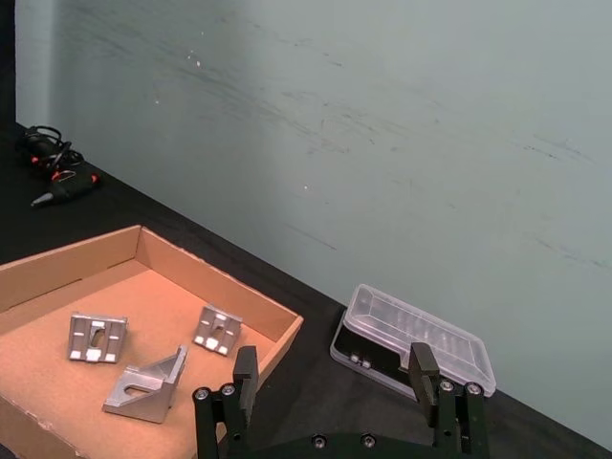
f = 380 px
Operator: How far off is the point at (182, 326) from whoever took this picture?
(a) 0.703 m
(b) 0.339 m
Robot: b
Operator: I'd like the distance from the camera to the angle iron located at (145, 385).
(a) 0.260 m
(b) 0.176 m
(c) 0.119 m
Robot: a
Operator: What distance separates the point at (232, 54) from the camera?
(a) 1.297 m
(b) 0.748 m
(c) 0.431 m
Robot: b
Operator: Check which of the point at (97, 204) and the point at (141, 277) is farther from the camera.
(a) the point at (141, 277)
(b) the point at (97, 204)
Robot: b
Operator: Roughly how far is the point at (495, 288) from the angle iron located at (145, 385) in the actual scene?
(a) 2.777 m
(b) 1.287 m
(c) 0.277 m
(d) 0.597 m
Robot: d
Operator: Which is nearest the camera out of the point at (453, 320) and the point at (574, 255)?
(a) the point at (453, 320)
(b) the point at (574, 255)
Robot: b
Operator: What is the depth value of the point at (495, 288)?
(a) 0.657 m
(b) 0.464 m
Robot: a
